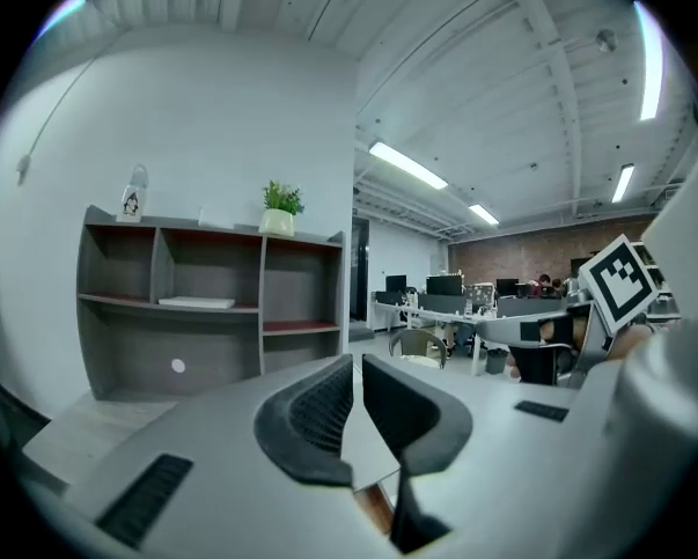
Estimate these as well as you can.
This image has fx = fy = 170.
- how far between pixel [453, 183] and pixel [482, 189]
(Unit: m)
- 0.59 meters
- distance pixel [302, 313] and pixel [406, 314]
(Unit: m)
- 3.11 meters
- Range to pixel [453, 183] (m)?
- 2.37 meters
- Give me the depth of pixel [482, 189]. (Unit: m)
- 2.34 meters
- is pixel [223, 217] behind pixel [406, 314] depth-wise
Write 1 for yes and 0 for no.
- 0
- Can you estimate how far pixel [210, 286] is from pixel [223, 217] (m)?
- 0.22 meters
- Work out how far pixel [210, 286] is from the camera's viewpoint. (Unit: m)
- 0.48 meters
